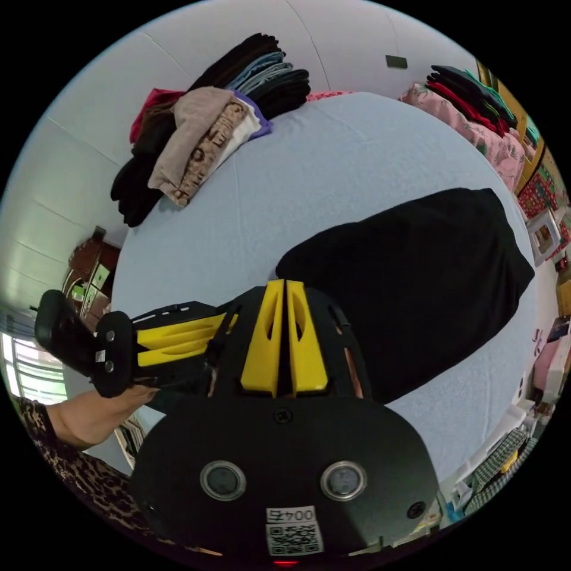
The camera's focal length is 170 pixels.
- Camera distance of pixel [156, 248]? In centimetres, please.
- 42.4 centimetres
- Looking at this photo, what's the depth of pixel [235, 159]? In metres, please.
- 0.380 metres
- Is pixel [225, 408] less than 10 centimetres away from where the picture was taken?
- yes
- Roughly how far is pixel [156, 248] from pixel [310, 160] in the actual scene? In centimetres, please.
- 50.7 centimetres
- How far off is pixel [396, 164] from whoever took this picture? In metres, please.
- 0.218 metres
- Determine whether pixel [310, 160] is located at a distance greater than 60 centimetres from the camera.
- no
